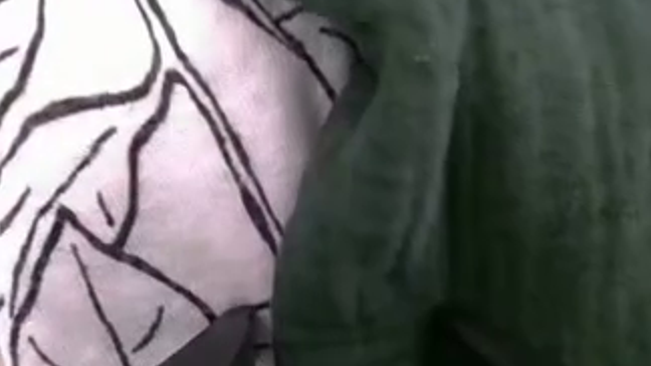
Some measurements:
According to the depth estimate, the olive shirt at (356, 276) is 94 millimetres from the camera.
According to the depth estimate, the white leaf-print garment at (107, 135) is 89 millimetres from the camera.
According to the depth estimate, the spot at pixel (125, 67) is 89 millimetres from the camera.
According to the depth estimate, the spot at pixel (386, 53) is 92 millimetres from the camera.
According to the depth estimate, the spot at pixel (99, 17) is 89 millimetres from the camera.
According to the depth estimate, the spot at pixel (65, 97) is 89 millimetres from the camera.
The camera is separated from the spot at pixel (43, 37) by 89 millimetres.
